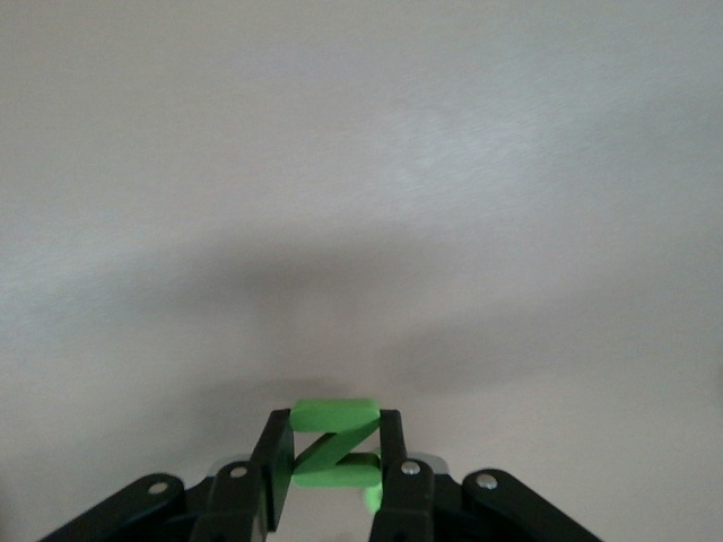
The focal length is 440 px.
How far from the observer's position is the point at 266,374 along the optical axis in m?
0.211

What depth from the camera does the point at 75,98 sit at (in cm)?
19.6

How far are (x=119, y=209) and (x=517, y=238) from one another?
0.608 feet

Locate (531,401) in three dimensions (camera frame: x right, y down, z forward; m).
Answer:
(0.081, 0.062, 0.210)

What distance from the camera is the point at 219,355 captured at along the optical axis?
21.0cm

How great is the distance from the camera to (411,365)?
8.24 inches

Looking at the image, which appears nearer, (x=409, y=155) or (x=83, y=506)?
(x=409, y=155)

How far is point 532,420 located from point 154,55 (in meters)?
0.244

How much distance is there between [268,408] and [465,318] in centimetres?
10.5

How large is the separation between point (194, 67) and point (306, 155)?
6.3 cm

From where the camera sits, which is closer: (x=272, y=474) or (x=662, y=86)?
(x=272, y=474)

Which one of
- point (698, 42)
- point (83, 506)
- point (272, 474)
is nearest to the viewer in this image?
point (272, 474)

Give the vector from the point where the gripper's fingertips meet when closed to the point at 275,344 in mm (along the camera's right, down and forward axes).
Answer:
(-32, -25, 45)

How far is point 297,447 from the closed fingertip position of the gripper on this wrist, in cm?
4.9

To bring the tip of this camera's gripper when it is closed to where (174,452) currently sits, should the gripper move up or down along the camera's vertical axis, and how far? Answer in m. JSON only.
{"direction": "down", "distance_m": 0.030}

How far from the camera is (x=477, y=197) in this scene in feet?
0.652

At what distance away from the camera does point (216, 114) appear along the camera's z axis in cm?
19.6

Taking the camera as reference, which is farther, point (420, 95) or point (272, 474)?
point (420, 95)

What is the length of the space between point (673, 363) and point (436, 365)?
11.3 centimetres

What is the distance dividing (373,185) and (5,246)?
0.176 meters

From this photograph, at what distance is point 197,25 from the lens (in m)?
0.191

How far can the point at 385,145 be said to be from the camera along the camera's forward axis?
19.6 centimetres

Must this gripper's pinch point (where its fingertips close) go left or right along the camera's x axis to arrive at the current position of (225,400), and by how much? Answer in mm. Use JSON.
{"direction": "left", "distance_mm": 57}

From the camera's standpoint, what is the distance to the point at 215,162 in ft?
0.652

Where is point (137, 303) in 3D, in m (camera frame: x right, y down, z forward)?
(-0.108, 0.015, 0.207)

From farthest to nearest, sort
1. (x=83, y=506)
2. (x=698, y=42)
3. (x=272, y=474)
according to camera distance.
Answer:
(x=83, y=506) → (x=698, y=42) → (x=272, y=474)

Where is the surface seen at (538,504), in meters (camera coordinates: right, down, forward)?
(0.040, 0.053, 0.099)
